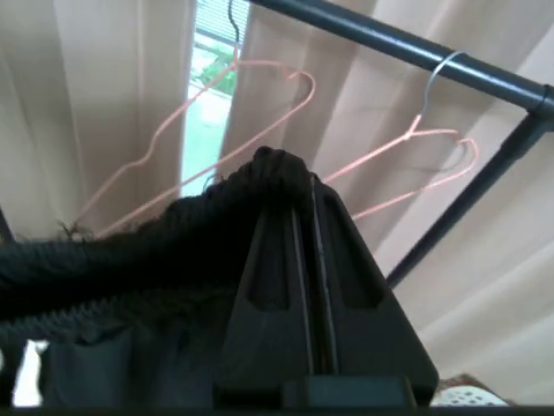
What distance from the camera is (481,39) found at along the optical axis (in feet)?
1.596

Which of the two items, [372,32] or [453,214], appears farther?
[453,214]

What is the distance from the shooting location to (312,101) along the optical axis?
609 mm

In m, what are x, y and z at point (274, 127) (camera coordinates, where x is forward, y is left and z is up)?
(0.675, 0.005, 0.144)

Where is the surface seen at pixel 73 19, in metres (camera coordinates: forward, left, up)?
(0.611, 0.337, 0.312)

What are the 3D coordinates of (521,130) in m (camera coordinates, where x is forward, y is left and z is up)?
(0.341, -0.222, 0.071)

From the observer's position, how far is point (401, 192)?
2.192 feet

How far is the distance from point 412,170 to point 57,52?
0.654m

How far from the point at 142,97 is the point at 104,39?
123mm

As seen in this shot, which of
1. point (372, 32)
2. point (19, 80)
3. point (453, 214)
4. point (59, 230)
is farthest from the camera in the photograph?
point (59, 230)

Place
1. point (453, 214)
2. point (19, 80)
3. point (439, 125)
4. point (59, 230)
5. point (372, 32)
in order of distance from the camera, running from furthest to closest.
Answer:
point (59, 230) > point (19, 80) > point (439, 125) > point (453, 214) > point (372, 32)

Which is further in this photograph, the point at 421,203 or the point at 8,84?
the point at 8,84

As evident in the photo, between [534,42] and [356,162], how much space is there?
0.289 meters

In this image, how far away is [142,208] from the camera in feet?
3.271

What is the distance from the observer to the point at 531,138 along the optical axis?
0.338m

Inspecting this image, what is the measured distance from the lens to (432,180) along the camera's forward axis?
61.9 centimetres

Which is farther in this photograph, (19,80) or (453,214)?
(19,80)

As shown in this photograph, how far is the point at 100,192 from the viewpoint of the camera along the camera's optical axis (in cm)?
91.3

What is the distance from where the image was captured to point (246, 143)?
693mm

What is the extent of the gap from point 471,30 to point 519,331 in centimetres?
66.3

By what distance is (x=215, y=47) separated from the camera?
1.974ft

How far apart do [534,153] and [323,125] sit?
32.8cm

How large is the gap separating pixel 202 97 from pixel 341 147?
264 millimetres
